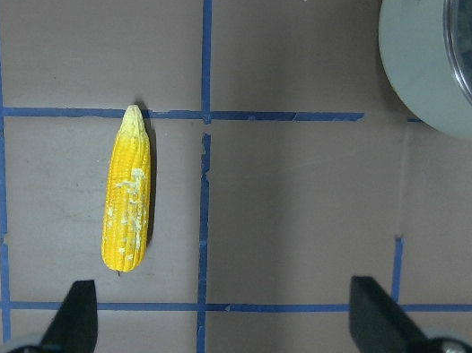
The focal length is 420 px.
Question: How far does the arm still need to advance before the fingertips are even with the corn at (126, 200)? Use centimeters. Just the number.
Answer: 28.2

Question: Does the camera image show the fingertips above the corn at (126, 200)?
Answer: No

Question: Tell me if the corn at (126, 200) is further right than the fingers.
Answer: No

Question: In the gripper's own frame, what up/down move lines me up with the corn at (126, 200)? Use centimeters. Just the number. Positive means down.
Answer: 4.0

